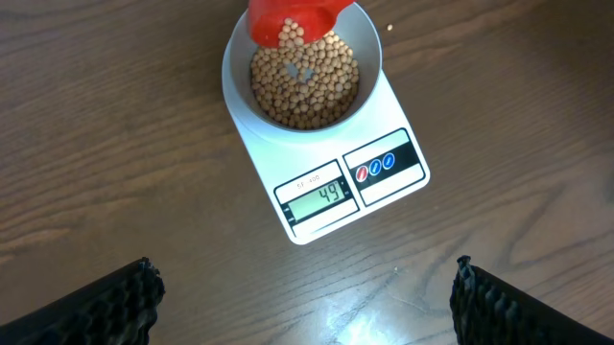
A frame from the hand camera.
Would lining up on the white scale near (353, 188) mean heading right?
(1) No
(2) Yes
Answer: 2
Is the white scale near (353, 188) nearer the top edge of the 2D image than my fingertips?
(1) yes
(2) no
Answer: 1
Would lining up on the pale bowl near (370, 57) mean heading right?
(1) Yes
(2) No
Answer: 1
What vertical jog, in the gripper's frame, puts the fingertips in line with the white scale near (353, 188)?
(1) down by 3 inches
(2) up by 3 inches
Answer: 1
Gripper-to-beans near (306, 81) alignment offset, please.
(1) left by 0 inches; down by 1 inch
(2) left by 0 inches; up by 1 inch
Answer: 2
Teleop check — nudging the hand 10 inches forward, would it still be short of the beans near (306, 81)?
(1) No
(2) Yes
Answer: 1
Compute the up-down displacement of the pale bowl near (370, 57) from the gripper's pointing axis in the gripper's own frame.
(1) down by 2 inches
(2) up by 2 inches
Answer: 2
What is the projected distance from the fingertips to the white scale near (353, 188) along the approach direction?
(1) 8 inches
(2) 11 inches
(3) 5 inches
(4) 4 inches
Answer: 1
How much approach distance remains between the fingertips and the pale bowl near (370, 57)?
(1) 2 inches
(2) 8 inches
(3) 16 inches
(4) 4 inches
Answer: 2
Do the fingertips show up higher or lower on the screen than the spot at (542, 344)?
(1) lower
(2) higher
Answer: 2
